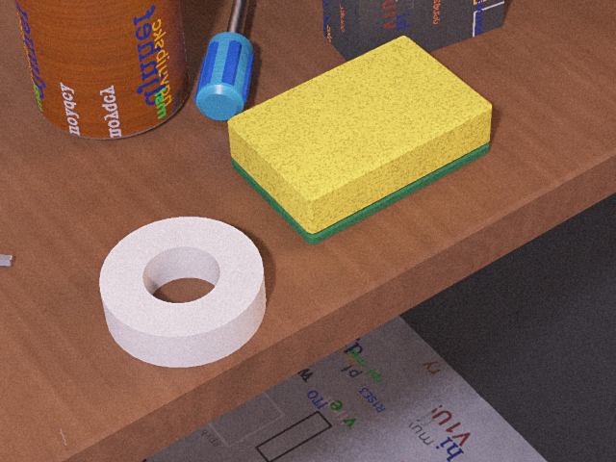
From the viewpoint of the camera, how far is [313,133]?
66.7 cm

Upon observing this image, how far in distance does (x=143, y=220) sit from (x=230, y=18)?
13.1 cm

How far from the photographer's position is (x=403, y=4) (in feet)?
2.36

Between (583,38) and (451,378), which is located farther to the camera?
(451,378)

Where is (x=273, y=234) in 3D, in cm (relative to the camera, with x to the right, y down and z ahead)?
(-1.5, 0.1, 66.5)

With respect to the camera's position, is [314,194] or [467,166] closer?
[314,194]

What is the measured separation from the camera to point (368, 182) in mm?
655

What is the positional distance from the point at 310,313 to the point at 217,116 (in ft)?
0.42

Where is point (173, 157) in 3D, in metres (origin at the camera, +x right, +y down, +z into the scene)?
(-0.062, -0.034, 0.703)

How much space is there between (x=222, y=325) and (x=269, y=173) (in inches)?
3.42

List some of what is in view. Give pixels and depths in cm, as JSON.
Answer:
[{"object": "screwdriver", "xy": [226, 69], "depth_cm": 70.9}]

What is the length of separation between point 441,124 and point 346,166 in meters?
0.05

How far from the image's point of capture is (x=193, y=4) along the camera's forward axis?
0.79m

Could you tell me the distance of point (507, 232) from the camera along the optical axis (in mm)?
680

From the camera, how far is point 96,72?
67.9 centimetres

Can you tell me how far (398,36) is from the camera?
2.401ft

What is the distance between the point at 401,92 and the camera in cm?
68.4

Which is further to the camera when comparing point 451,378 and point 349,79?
point 451,378
